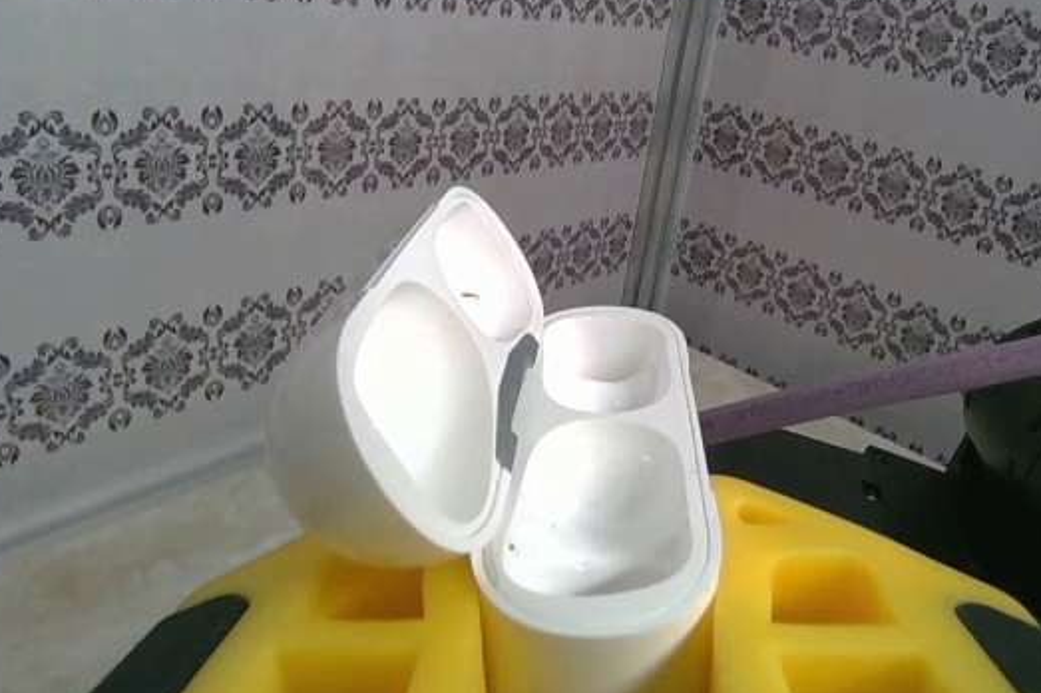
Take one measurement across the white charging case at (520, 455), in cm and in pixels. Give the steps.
True size ≈ 3.9 cm
Edge pixels: (348, 297), (708, 627)
Size in pixels = √((708 - 348)² + (627 - 297)²) = 488 px
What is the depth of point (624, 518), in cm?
7.2
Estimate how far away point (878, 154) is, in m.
0.725
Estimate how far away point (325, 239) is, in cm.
56.3
